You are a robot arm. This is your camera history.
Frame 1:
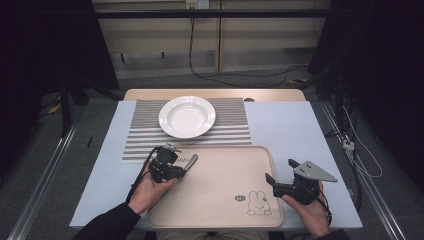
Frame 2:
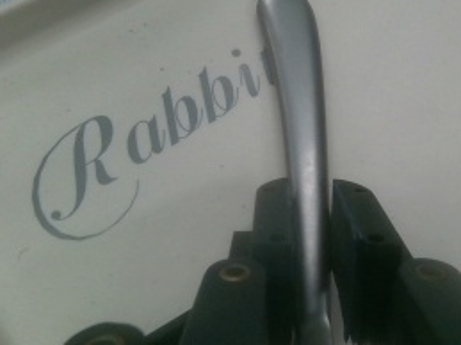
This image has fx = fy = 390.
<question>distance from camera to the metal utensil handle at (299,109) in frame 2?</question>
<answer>Close to 100 mm.</answer>
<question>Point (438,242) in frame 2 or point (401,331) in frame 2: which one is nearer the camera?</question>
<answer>Point (401,331) in frame 2 is closer to the camera.</answer>
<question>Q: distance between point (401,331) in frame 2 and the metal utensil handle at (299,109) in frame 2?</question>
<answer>They're about 58 mm apart.</answer>
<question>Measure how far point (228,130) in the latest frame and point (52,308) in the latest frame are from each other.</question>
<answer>About 70 mm apart.</answer>
